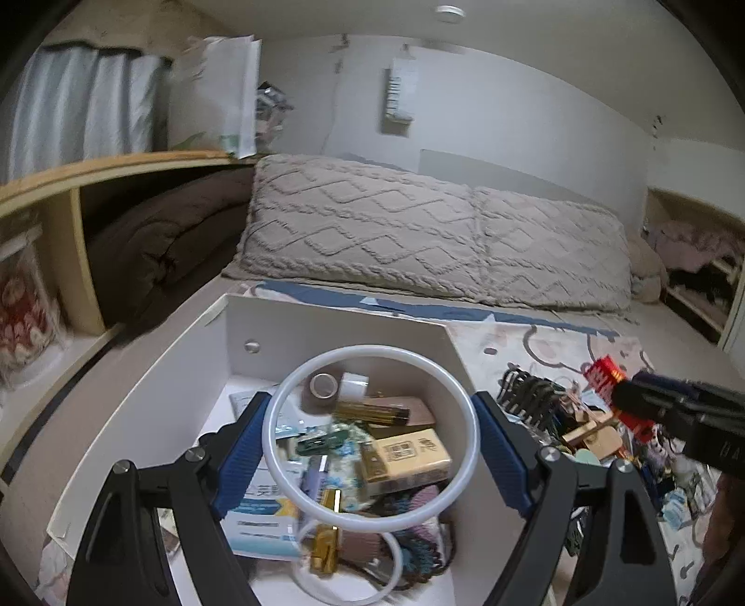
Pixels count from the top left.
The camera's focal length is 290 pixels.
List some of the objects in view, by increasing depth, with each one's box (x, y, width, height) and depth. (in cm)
- white plastic ring: [262, 345, 218, 189], 6.9 cm
- blue white packet: [221, 457, 86, 103], 15.5 cm
- gold tube: [310, 489, 31, 86], 15.7 cm
- beige small box: [361, 429, 91, 67], 21.9 cm
- blue white packet: [229, 391, 77, 49], 27.1 cm
- gold tube: [334, 402, 76, 24], 28.4 cm
- white tape roll: [338, 372, 31, 30], 31.0 cm
- white tape roll: [309, 373, 29, 27], 31.5 cm
- white storage box: [48, 295, 475, 311], 32.3 cm
- beige knitted pillow: [226, 155, 258, 146], 66.4 cm

